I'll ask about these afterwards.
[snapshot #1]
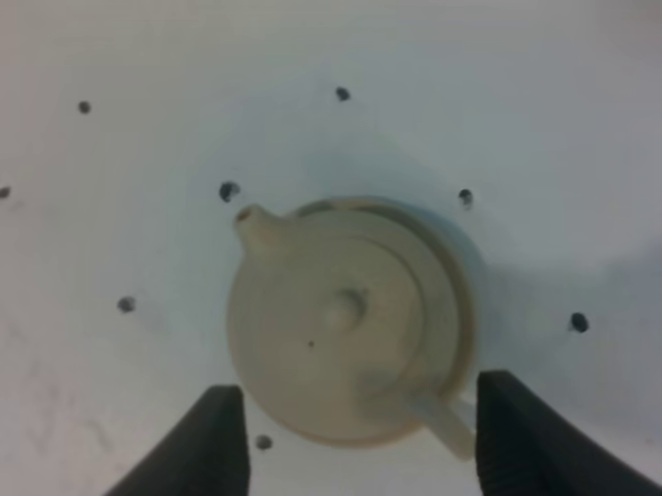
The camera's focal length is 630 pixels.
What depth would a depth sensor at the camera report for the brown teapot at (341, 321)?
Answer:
Roughly 208 millimetres
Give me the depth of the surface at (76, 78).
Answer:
Roughly 307 millimetres
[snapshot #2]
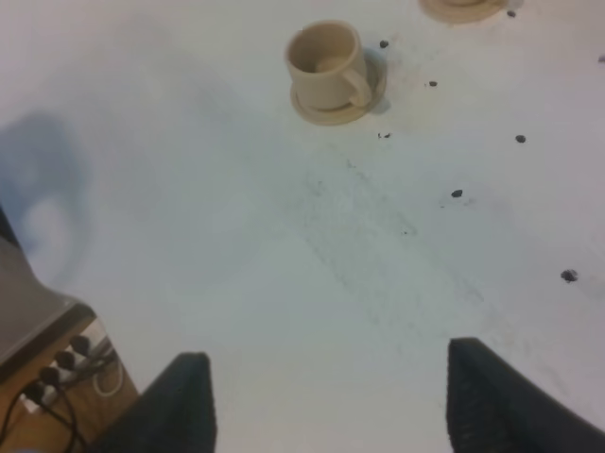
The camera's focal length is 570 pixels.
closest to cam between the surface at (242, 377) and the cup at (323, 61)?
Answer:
The surface at (242, 377)
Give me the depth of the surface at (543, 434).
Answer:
Roughly 90 millimetres
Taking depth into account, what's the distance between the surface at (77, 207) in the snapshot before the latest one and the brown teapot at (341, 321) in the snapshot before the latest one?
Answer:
Roughly 159 millimetres
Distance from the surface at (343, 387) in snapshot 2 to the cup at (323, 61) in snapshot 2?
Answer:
Roughly 239 millimetres
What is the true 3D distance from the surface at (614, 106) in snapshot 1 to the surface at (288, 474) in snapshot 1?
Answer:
Roughly 217 millimetres
